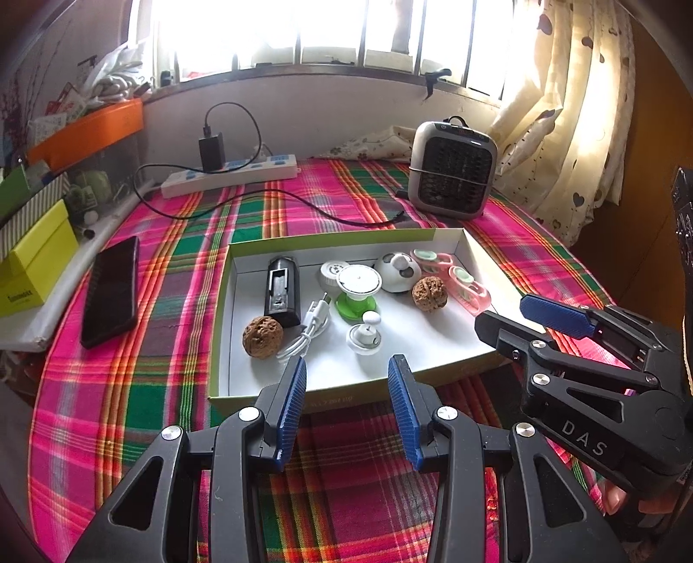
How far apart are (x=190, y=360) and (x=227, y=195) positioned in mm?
297

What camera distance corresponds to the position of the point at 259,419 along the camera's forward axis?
7.4 cm

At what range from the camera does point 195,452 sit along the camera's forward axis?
6.1 centimetres

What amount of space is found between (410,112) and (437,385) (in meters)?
0.604

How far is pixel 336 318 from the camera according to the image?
0.692 feet

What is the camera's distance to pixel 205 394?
15.7 centimetres

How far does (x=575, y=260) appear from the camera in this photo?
0.324 meters

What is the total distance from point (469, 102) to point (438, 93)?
3.93 inches

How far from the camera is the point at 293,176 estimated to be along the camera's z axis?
0.423m

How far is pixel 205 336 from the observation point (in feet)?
0.625

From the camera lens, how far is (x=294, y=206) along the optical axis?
0.343 metres

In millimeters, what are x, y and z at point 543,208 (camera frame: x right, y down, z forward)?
(660, -288, 681)

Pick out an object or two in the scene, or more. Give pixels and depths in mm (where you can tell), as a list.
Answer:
- yellow box [35,260]
- coiled white cable [306,334]
- white power strip [230,178]: 394 mm
- black phone [111,290]
- small white knob [365,336]: 177 mm
- grey fan heater [453,169]: 305 mm

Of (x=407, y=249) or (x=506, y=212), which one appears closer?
(x=407, y=249)

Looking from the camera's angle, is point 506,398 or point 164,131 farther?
point 164,131

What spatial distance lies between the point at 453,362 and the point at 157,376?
0.209 metres

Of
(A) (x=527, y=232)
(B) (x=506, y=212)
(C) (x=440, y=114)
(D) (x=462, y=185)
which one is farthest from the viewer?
(C) (x=440, y=114)

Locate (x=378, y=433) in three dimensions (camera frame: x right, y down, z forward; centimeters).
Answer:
(2.0, 8.6, 15.0)
